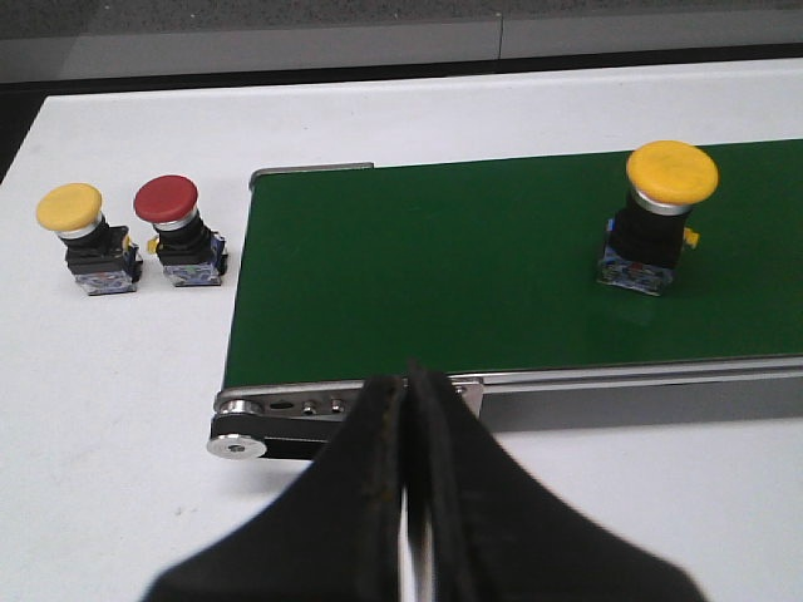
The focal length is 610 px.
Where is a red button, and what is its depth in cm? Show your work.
Position in the image: (168, 197)
Endpoints: (135, 202), (197, 195)
Size in the image = √((197 - 135)² + (202 - 195)²) = 62 px
Real size ≈ 3.7 cm
Distance from the camera = focal length × real size / size in the image = 610 × 3.7 / 62 = 36.4 cm
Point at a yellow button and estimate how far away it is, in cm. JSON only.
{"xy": [673, 172], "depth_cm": 27.7}
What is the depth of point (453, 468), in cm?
8.1
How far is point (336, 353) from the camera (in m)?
0.311
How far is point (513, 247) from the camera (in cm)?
34.8
